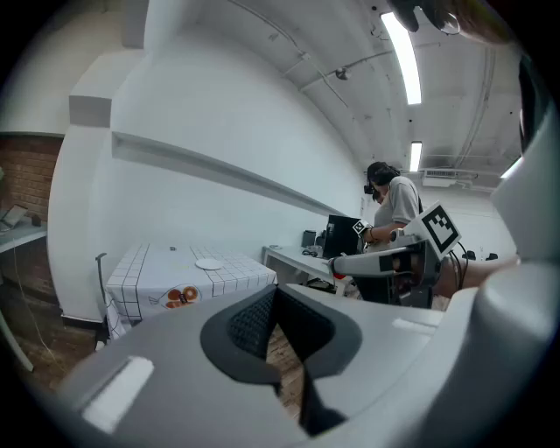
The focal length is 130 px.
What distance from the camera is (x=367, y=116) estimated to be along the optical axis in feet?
6.651

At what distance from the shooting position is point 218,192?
1.169 meters

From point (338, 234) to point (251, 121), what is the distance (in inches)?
64.11

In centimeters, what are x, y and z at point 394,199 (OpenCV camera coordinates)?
(69.5, -13.4, 65.5)

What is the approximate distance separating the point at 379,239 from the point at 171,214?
153.1cm

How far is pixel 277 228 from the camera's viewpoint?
5.573 feet

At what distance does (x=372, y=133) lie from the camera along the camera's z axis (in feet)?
7.933

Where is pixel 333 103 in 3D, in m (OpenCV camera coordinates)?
(1.028, -2.278, 1.931)

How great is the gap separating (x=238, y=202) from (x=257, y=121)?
0.975 m

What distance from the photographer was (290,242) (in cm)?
187.0

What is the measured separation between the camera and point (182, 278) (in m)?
0.482

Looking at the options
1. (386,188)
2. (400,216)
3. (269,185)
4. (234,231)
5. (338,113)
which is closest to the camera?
(400,216)

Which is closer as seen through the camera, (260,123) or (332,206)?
(260,123)

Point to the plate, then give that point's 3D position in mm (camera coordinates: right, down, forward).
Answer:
[207,263], at (-432, 251, 711)

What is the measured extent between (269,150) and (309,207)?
42.80 inches

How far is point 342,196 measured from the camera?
2.829 meters

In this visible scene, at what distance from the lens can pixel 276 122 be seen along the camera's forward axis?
1.466 metres

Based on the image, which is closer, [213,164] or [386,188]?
[386,188]
